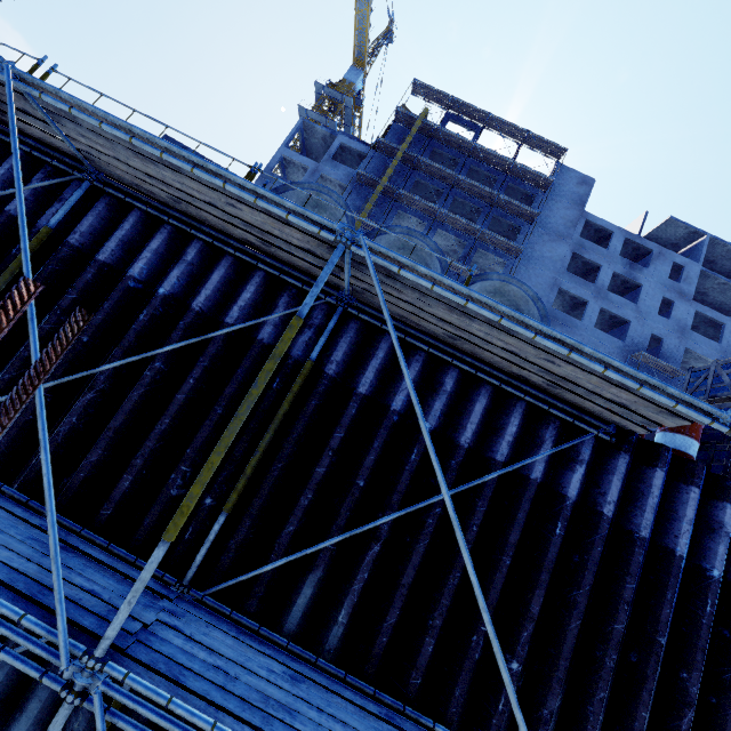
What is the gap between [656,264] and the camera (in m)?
33.8

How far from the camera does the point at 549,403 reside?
5.01 meters

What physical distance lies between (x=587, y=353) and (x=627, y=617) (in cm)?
344

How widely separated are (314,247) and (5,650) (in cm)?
421

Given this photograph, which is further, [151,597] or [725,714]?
[725,714]

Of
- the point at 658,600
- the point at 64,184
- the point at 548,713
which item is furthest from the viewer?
the point at 64,184

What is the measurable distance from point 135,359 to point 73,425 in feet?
3.46

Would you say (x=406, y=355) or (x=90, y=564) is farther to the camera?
(x=406, y=355)

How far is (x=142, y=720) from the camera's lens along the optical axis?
3.80 m

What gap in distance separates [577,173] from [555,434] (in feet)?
134

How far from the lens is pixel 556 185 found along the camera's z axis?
3522cm

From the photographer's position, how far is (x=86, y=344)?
15.5ft

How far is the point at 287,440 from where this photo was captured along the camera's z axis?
4586 millimetres

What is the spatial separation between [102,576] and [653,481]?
6475mm

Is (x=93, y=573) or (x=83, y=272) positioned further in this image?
(x=83, y=272)

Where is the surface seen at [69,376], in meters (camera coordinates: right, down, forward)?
(-3.77, 0.14, 4.65)

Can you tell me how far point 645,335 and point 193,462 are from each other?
38.5 m

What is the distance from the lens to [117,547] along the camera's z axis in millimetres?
4062

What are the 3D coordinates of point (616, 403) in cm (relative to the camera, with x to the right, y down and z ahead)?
(289, 44, 422)

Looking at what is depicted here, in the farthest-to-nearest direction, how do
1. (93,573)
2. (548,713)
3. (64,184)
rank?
(64,184), (548,713), (93,573)

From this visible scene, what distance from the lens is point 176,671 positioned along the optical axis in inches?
114

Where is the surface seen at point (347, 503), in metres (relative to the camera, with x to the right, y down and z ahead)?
(-0.22, 1.68, 4.46)

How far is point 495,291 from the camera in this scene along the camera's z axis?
634 centimetres
